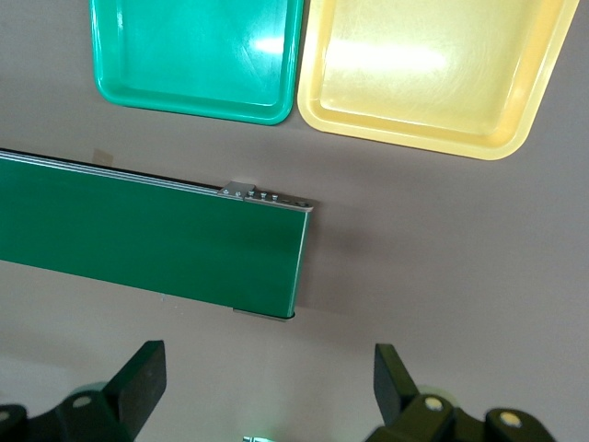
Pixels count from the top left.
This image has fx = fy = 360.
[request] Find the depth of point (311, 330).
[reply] 55.2 cm
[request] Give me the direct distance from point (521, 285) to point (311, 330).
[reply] 30.3 cm
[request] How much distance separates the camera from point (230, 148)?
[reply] 47.4 cm
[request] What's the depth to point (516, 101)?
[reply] 40.1 cm
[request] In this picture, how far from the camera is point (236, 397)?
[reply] 61.9 cm
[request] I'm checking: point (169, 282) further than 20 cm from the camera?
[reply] yes
